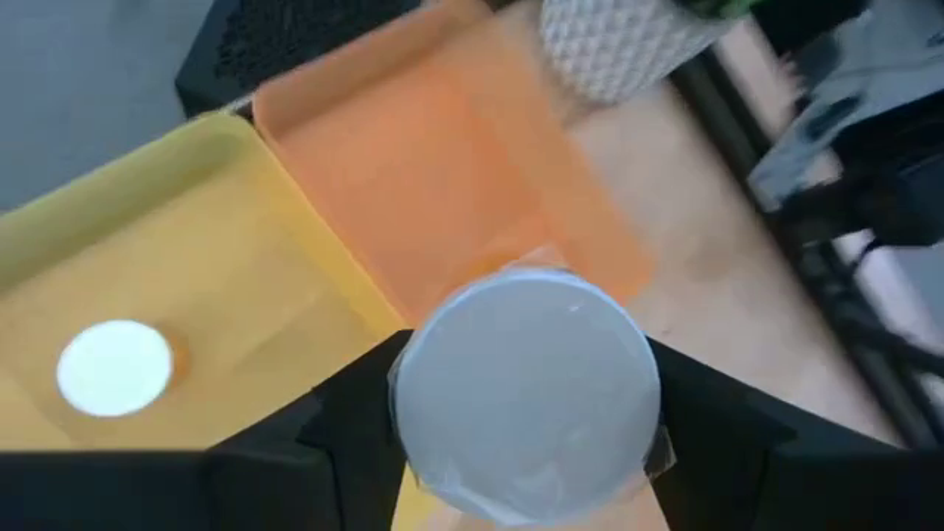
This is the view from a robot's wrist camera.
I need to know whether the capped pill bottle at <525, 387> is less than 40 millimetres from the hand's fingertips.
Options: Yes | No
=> Yes
